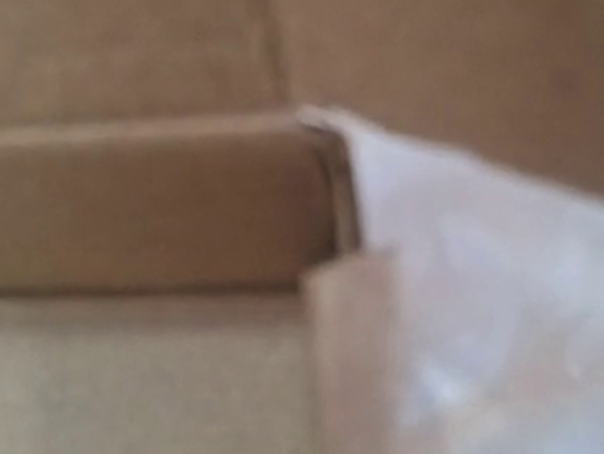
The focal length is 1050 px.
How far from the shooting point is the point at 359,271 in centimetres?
12.5

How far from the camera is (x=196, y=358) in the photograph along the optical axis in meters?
0.123

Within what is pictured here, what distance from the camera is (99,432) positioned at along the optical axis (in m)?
0.120

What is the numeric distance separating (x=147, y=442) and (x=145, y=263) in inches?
0.81

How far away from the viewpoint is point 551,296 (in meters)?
0.124

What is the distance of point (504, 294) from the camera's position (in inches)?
4.89

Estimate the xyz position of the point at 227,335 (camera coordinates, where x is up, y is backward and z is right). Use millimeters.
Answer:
(-13, -124, -9)

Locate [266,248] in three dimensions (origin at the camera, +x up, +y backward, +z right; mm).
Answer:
(-2, -121, -4)

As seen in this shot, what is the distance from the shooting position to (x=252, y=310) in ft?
0.412

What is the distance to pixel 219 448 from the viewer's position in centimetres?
11.9

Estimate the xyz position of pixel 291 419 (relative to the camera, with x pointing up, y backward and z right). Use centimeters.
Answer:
(-2.2, -12.0, -0.1)

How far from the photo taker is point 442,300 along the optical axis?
4.89 inches

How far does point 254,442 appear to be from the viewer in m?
0.119
